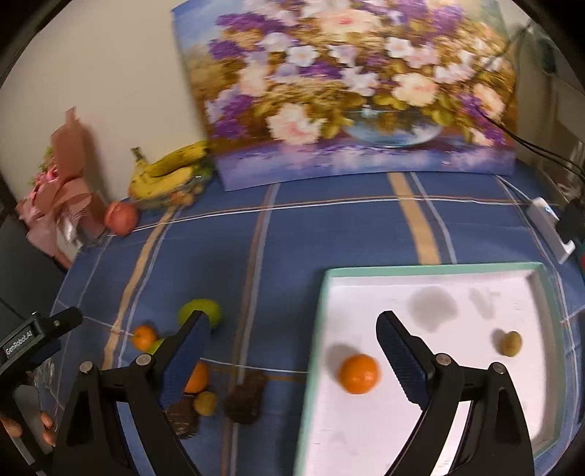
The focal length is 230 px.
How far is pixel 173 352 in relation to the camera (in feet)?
0.236

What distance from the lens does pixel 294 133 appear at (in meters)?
0.315

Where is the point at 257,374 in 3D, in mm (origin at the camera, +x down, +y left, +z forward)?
(116, 32, 188)

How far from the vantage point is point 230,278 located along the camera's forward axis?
27.0 cm

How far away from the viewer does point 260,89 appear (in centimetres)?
27.1

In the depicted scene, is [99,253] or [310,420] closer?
[310,420]

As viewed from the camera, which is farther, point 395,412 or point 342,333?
point 342,333

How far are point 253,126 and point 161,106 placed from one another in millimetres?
242

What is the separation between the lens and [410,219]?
0.257 metres

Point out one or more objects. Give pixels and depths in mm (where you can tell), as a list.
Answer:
- white tray [431, 269]: 192 mm
- orange [358, 374]: 149 mm
- white power strip [548, 229]
- small brownish round fruit [511, 343]

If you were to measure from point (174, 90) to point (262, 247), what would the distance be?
1.239 feet

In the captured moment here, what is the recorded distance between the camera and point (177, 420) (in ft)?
0.484

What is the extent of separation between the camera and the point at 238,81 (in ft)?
0.865

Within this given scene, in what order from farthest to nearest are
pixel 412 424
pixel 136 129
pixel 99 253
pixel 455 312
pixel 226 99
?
pixel 99 253 > pixel 136 129 > pixel 226 99 > pixel 455 312 > pixel 412 424

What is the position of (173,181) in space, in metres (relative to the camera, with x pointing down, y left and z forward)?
(-0.131, 0.222, 0.367)

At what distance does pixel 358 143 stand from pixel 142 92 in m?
0.459

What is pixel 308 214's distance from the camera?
30.6 centimetres

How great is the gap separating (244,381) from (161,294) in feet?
0.585
